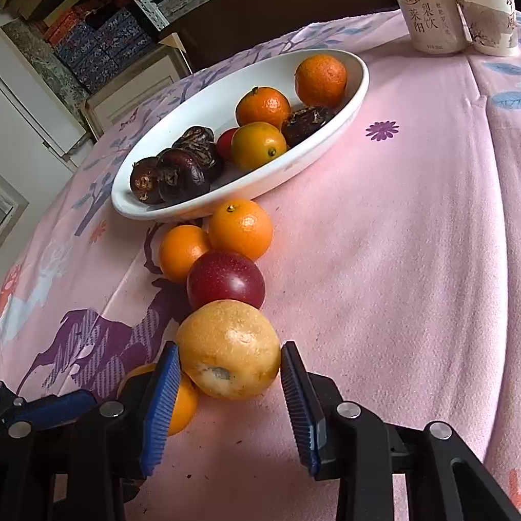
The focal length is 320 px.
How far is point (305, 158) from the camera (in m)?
0.17
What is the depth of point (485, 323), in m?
0.09
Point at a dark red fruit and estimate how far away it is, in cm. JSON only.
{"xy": [219, 275], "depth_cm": 14.5}
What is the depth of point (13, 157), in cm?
112.2
